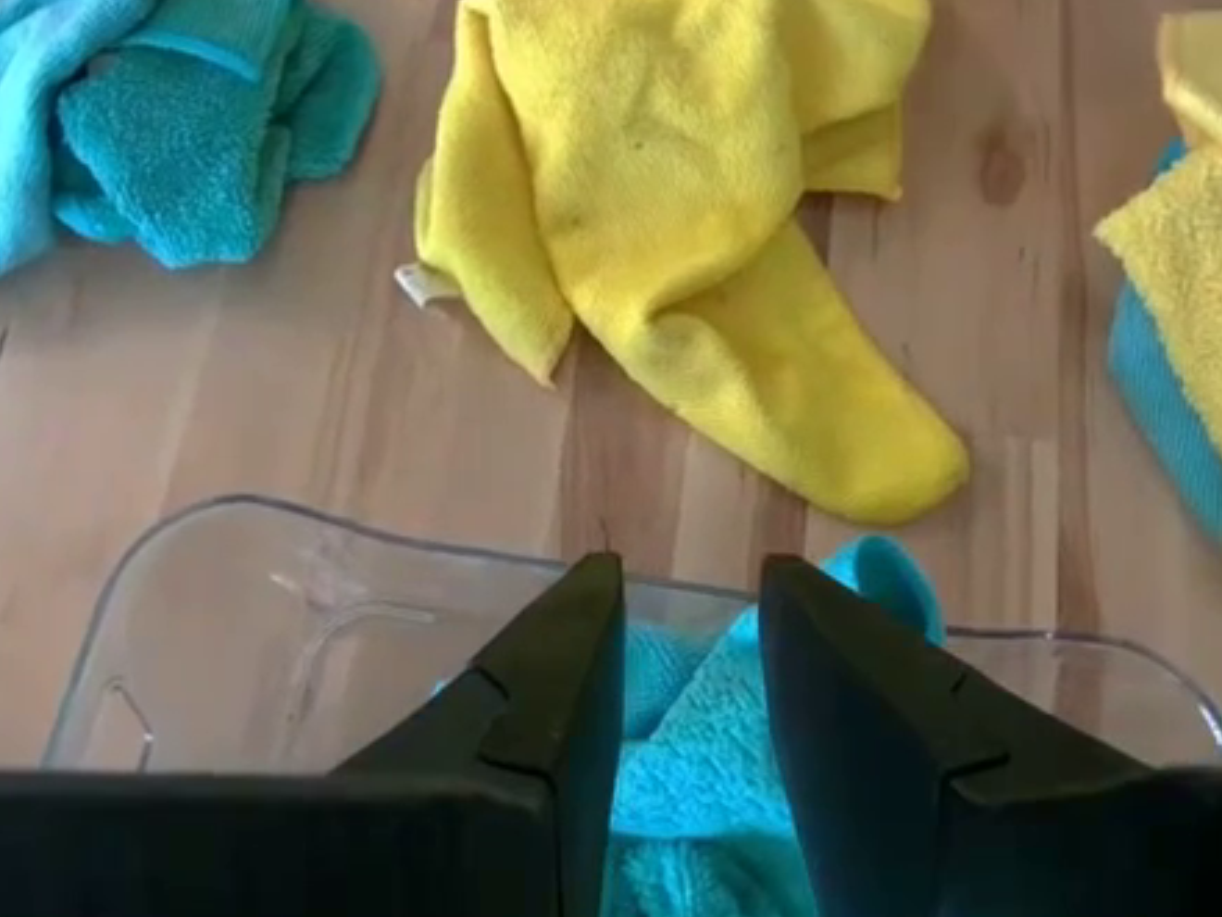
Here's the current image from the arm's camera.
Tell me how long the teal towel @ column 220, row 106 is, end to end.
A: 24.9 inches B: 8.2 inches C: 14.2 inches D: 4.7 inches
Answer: D: 4.7 inches
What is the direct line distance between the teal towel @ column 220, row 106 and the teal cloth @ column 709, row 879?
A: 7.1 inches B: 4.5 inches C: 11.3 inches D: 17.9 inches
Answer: C: 11.3 inches
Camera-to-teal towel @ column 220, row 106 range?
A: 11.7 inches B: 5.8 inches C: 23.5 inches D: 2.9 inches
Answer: A: 11.7 inches
